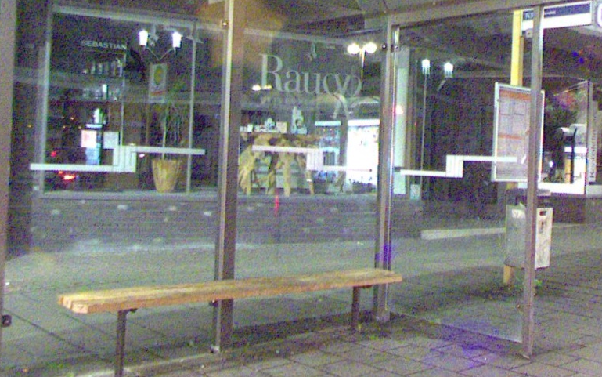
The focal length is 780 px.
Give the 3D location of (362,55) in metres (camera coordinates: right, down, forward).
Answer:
(1.04, -2.15, 12.92)

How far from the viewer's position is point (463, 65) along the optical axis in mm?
13645

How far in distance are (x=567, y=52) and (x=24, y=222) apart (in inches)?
360

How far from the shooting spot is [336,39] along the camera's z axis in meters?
10.7

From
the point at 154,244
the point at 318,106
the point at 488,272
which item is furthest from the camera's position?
the point at 318,106

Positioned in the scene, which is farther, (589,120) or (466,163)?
(589,120)

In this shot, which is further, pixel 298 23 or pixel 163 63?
pixel 163 63

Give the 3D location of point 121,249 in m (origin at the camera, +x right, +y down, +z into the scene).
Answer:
(-2.06, 0.67, 9.02)

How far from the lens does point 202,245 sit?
374 inches

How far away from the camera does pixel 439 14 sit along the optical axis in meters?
5.62

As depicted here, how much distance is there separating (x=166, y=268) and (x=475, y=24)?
20.0 feet

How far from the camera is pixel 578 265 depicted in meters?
8.83

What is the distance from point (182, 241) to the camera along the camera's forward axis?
9.48 meters

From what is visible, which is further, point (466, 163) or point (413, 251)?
point (413, 251)

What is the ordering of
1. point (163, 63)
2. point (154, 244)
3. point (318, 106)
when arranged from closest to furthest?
point (154, 244) → point (318, 106) → point (163, 63)

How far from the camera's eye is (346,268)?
8339mm

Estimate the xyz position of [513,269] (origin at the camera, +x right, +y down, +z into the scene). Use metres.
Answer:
(2.04, 0.74, 7.51)

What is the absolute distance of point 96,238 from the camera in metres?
9.11

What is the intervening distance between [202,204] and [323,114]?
5957 mm

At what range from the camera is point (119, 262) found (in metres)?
8.26

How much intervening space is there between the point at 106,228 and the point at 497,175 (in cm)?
454

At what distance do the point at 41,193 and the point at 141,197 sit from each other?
3.73 ft

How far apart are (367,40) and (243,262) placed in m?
3.96
